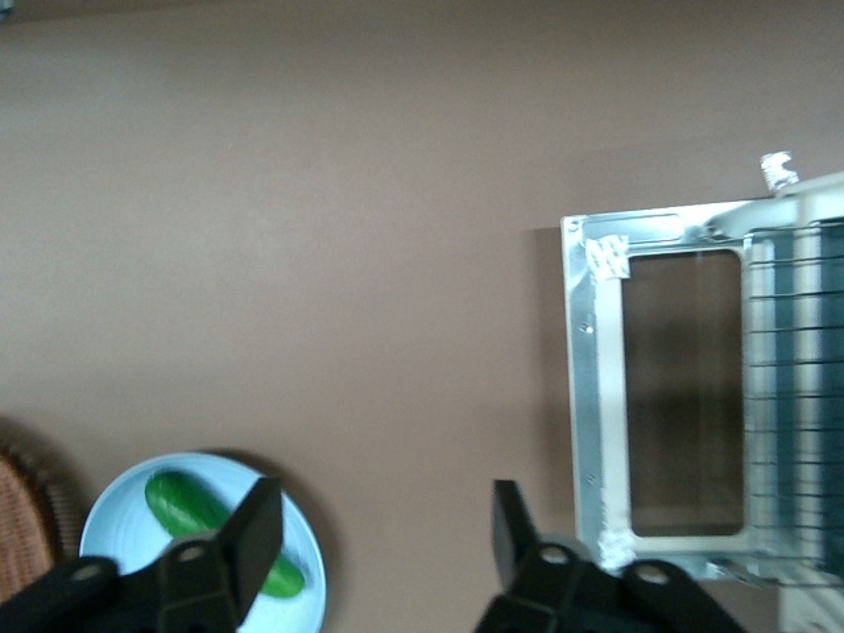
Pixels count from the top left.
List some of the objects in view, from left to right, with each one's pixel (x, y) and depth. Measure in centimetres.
1. brown wicker basket: [41, 514]; 44.7 cm
2. light blue plate: [120, 526]; 46.1 cm
3. green cucumber: [181, 504]; 43.0 cm
4. metal toaster oven: [706, 342]; 41.6 cm

